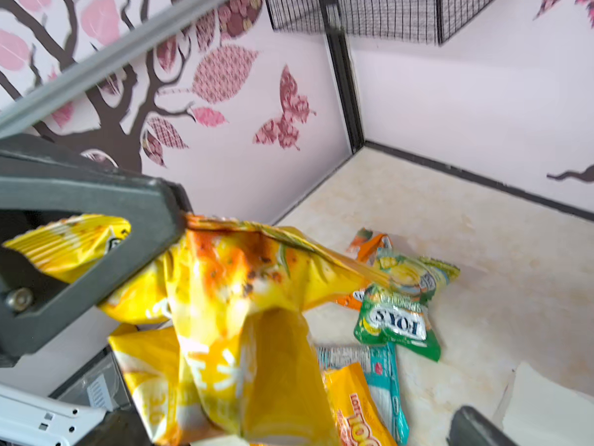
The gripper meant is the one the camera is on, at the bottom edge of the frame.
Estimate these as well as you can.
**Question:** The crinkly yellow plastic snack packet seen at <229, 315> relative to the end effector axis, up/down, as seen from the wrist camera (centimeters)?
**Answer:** up 2.2

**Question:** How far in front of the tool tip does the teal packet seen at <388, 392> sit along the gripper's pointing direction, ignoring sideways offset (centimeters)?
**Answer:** 26.0

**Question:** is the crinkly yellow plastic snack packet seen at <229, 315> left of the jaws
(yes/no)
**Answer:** Yes.

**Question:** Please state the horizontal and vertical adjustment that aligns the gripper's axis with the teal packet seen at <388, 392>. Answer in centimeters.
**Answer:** right 14.3, down 30.3

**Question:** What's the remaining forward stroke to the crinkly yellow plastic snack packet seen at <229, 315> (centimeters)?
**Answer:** 1.9

